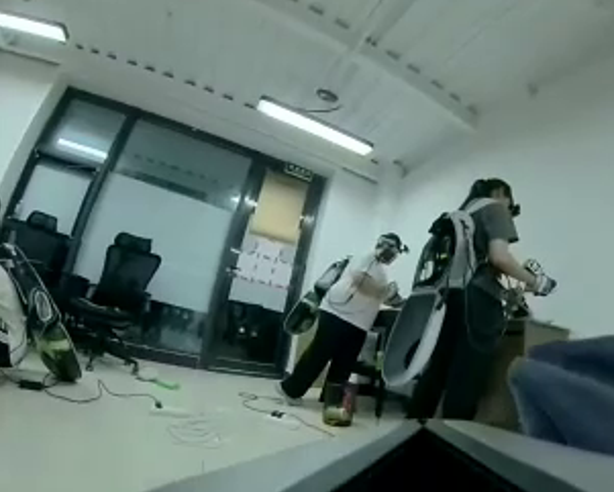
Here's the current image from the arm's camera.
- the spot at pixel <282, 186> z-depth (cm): 392
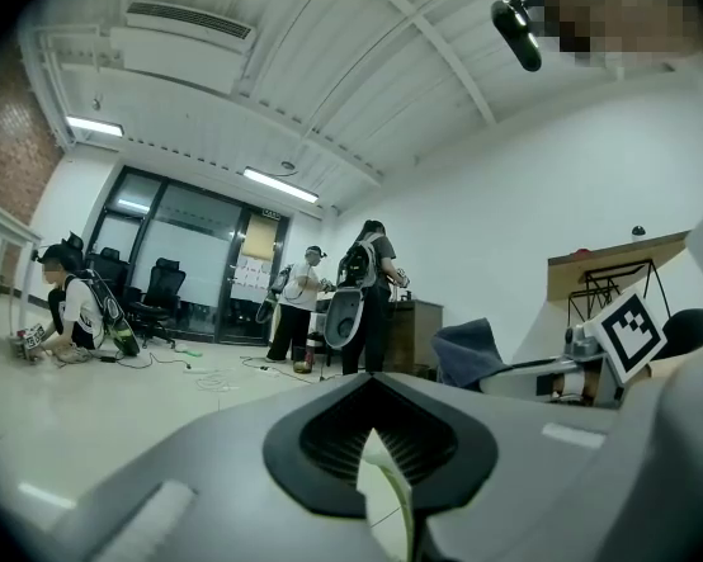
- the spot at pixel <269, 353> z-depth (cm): 211
